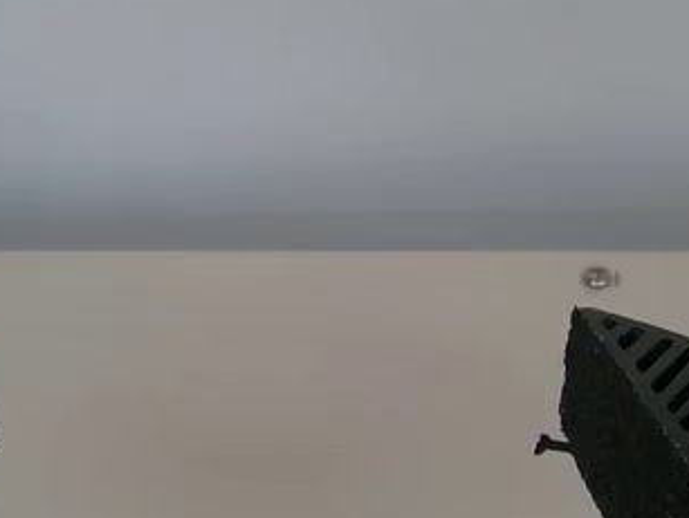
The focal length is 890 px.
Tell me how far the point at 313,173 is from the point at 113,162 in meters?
0.126

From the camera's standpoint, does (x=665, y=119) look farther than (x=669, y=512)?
Yes

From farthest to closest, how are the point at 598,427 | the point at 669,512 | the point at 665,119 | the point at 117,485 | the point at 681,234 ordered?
the point at 681,234 → the point at 665,119 → the point at 117,485 → the point at 598,427 → the point at 669,512

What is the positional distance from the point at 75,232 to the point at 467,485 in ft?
1.111

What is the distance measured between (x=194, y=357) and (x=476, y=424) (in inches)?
6.00

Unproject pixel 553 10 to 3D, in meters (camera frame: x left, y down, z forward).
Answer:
(-0.094, -0.112, 0.412)

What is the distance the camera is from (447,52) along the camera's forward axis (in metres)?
0.439

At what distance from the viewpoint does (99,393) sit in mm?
447

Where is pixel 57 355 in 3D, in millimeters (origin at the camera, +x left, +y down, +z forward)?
(156, 53, 474)

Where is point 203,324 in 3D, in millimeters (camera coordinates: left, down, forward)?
(75, 35, 466)

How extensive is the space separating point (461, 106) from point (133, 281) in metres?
0.206

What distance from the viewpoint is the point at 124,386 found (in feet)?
1.466

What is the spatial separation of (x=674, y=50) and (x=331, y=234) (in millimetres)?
214

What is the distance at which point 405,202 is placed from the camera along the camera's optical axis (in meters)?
0.507

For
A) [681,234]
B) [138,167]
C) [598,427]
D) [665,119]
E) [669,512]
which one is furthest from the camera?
[138,167]

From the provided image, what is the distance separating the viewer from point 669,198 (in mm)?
464

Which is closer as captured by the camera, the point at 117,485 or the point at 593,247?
the point at 117,485

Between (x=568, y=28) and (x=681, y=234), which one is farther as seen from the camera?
(x=681, y=234)

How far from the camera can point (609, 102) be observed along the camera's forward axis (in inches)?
17.22

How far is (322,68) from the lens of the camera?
1.511ft

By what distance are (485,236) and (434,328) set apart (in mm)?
100

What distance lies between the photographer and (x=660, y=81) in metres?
0.424

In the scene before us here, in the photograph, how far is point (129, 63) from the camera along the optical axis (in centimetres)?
48.5
